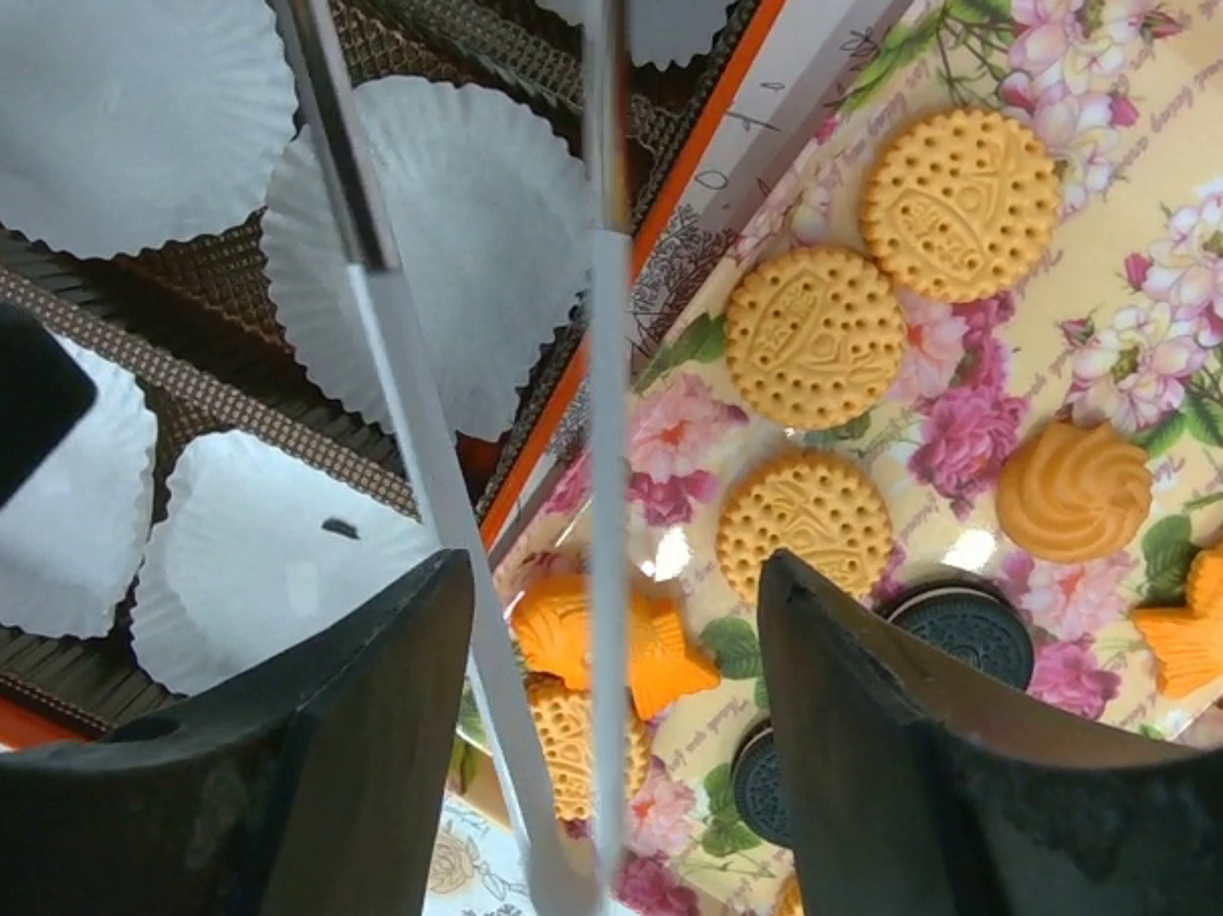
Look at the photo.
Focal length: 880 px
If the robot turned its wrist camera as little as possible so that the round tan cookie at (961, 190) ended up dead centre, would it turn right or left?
Right
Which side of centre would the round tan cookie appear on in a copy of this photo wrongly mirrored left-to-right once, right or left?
Left
